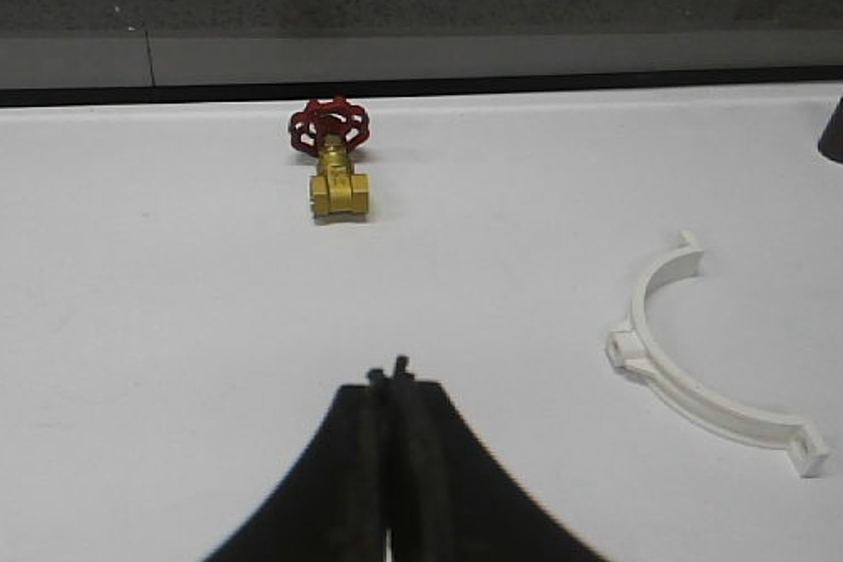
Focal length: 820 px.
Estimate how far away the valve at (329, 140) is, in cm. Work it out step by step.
Physical size ~ 7.2 cm
Endpoints: (326, 101), (335, 213)
Size in pixels = sqrt((335 - 326)**2 + (213 - 101)**2) = 112 px
Distance from the camera = focal length * physical size / size in pixels = 820 * 7.2 / 112 = 52.7 cm
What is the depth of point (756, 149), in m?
0.576
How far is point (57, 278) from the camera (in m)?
0.448
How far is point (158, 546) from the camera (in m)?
0.341
